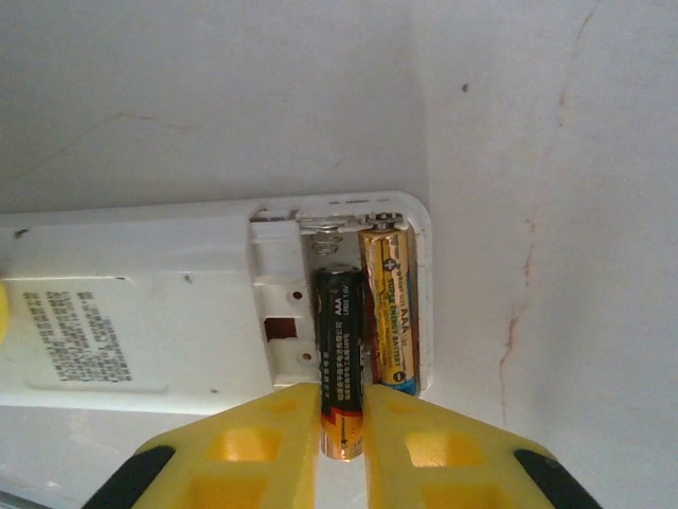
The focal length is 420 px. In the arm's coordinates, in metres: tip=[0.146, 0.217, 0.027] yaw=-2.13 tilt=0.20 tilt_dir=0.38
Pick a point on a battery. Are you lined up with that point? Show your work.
Battery: at (337, 285)
Where the gripper would land: (342, 403)
Error right in the picture ≈ -0.001 m
Error up in the picture ≈ 0.029 m
Picture right, in the arm's axes = (cos(yaw), sin(yaw)) = (cos(-2.13), sin(-2.13)) = (-0.531, -0.848)
Picture up, in the arm's axes = (-sin(yaw), cos(yaw)) = (0.848, -0.531)
Move = error right × picture right + error up × picture up = -0.001 × (-0.531, -0.848) + 0.029 × (0.848, -0.531) = (0.025, -0.015) m
New position = tip + move = (0.146, 0.217) + (0.025, -0.015) = (0.171, 0.202) m
Distance to move = √(0.025² + (-0.015)²) = 0.029 m
Lined up (within 0.02 m)? 0.029 ≥ 0.02, so no
